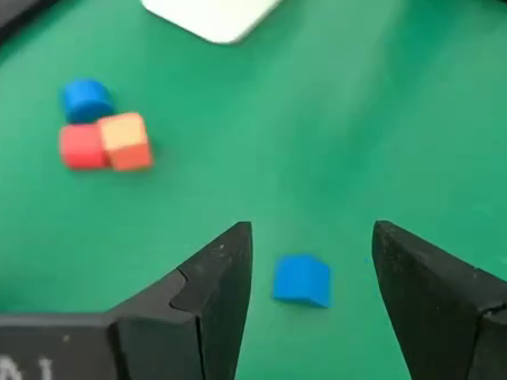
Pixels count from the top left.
(1) Would it be wrong to say the salmon block at column 127, row 144 is in the left half of the picture?
Solution: no
(2) Would moving the red block at column 82, row 140 a bit to the left, as the camera sees it, bring it sideways closer to the small blue block at column 302, row 271?
Solution: no
(3) If the photo is trimmed a little at a time from the top, which of the small blue block at column 302, row 271 or the salmon block at column 127, row 144 gets cut off first?
Solution: the salmon block
(4) Suppose a gust pushed the salmon block at column 127, row 144 rightward in the camera's view. Would that bring it nearer to the small blue block at column 302, row 271 side to side?
Solution: yes
(5) Suppose the picture is rotated 180 degrees. Which side of the gripper would the red block at column 82, row 140 then be on, left or right?
Solution: right
